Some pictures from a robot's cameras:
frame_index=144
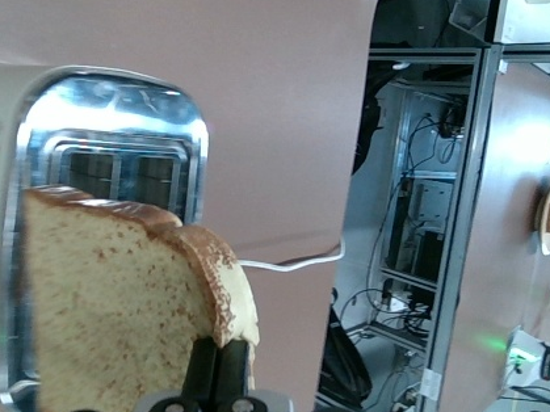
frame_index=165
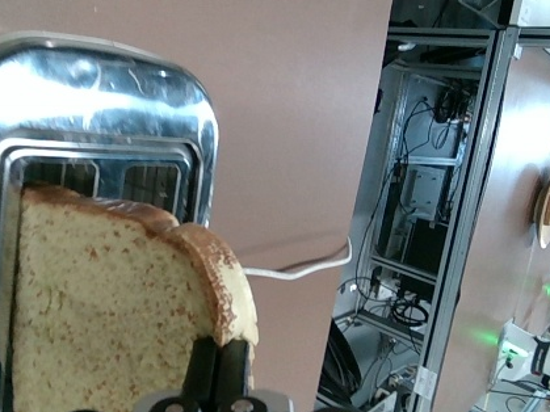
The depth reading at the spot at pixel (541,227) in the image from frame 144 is 181 centimeters.
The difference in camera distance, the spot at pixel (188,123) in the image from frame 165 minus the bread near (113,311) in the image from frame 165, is 9 centimeters.
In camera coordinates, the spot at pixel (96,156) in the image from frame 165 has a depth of 23 centimeters.
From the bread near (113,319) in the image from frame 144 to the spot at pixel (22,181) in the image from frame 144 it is 15 centimeters.
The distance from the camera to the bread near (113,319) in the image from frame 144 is 18 centimeters.
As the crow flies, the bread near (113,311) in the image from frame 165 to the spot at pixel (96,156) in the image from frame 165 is 9 centimeters.
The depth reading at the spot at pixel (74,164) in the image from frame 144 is 32 centimeters.
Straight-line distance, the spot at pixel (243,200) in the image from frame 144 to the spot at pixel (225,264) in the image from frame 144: 54 centimeters.
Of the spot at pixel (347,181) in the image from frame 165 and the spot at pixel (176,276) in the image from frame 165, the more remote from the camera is the spot at pixel (347,181) in the image from frame 165.
